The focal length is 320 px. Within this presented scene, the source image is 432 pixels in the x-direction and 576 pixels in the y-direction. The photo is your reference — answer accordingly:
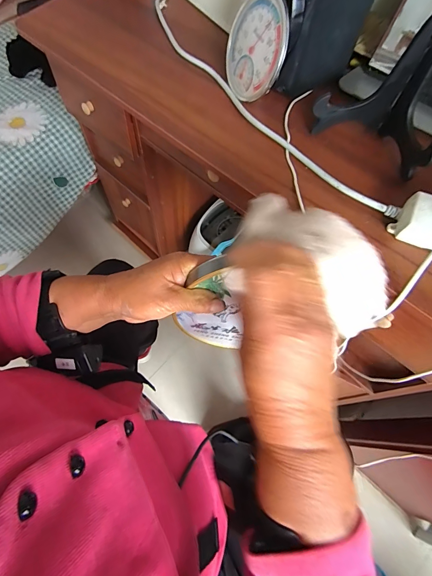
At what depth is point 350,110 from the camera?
431 mm

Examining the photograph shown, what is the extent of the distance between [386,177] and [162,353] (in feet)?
2.58

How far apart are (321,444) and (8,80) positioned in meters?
1.16

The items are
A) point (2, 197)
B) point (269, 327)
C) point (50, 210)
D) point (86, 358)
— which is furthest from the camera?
point (50, 210)

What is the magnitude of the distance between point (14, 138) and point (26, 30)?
285mm

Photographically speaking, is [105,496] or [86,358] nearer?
[105,496]

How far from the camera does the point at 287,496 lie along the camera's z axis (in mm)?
228

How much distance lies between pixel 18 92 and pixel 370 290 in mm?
1032

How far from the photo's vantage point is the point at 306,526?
0.736 ft

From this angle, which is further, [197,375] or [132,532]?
[197,375]

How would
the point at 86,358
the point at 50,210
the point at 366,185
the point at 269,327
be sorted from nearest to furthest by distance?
the point at 269,327 < the point at 86,358 < the point at 366,185 < the point at 50,210

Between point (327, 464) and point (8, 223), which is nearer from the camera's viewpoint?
point (327, 464)

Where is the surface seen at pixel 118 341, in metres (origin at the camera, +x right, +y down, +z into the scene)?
(-0.290, 0.151, 0.897)

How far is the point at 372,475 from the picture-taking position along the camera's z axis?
103.0cm

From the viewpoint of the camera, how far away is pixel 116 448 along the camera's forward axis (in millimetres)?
254

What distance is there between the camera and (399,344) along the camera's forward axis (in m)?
0.51

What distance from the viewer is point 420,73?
0.38 metres

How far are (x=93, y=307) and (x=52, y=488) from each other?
155 mm

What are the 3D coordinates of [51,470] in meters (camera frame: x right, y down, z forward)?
(-0.109, 0.118, 0.199)

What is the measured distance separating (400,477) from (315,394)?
3.086 feet

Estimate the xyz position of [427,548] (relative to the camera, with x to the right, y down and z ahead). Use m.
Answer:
(0.512, 0.646, 0.917)

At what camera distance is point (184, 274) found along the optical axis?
306 millimetres

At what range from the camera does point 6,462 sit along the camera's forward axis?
0.585ft
